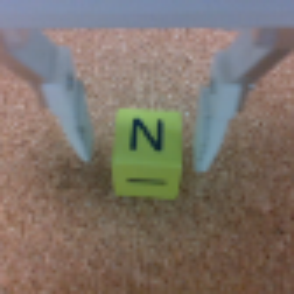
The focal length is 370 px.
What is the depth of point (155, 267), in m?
0.182
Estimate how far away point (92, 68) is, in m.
0.256
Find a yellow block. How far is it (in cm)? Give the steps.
Location: (148, 152)
Opposite edges: (147, 110), (147, 194)
Apparent size = 194 − 110 = 84 px
Actual size ≈ 4.4 cm
Distance from the camera = focal length × actual size ÷ apparent size = 370 × 4.4 ÷ 84 = 19.4 cm
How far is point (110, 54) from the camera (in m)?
0.263
